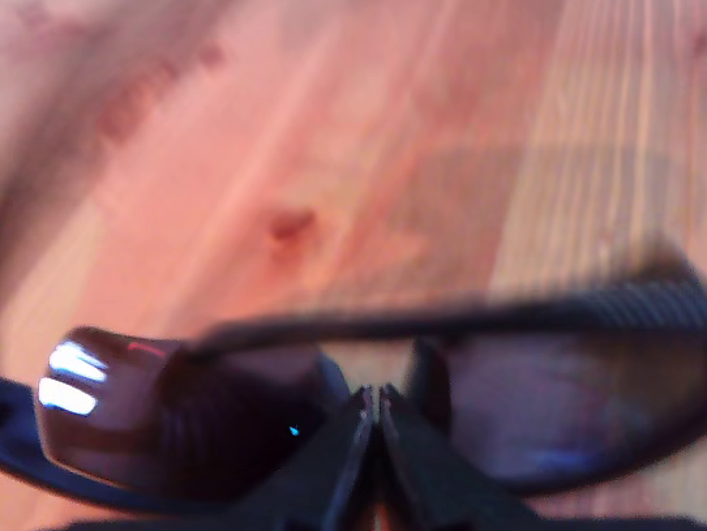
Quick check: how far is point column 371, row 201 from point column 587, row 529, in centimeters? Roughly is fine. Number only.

14

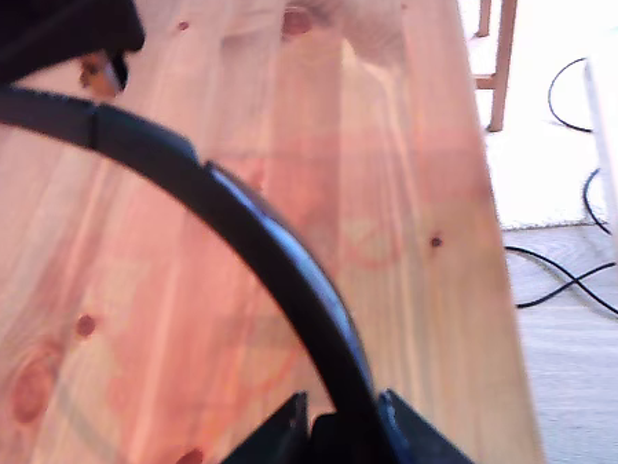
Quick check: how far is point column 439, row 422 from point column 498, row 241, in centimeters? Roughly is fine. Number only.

11

